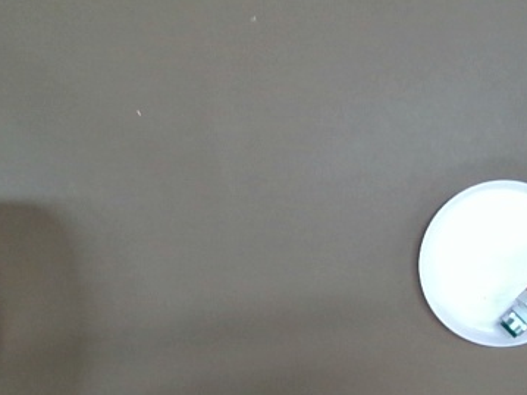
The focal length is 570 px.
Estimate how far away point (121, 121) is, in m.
0.649
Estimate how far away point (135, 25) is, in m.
0.639
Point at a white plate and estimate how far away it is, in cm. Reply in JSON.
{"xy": [501, 235], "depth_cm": 63.7}
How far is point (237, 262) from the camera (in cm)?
65.8
